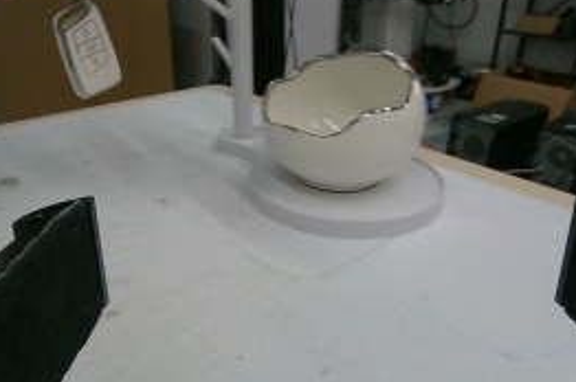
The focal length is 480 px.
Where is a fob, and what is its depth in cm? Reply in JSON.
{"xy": [86, 49], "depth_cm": 33.5}
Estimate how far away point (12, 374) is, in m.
0.062
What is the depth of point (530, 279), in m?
0.308
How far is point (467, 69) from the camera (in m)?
3.043
